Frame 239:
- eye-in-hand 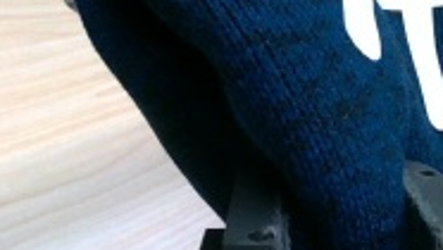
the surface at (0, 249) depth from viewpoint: 277 millimetres
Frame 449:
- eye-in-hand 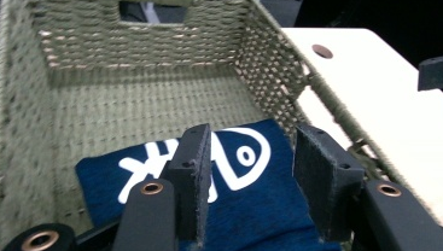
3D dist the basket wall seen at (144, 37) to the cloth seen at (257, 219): 261 millimetres
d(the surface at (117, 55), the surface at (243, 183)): 238 millimetres
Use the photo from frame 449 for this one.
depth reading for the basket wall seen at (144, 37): 341 millimetres
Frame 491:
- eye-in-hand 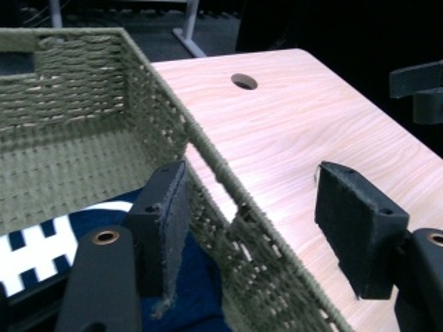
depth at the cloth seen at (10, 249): 204 millimetres
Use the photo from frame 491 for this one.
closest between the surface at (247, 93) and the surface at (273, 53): the surface at (247, 93)
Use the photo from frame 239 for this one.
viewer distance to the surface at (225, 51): 81 millimetres
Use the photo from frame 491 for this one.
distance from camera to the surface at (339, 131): 512 millimetres
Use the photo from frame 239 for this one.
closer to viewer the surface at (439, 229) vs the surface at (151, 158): the surface at (439, 229)
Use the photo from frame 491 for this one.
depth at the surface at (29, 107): 327 millimetres
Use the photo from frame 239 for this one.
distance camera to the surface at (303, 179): 82 millimetres
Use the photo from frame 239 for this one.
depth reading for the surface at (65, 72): 382 millimetres
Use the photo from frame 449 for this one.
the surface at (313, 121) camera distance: 400 millimetres
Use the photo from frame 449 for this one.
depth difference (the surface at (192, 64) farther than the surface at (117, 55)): 53 millimetres
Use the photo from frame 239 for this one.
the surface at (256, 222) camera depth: 79 millimetres
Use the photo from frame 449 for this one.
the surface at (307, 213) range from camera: 239 millimetres
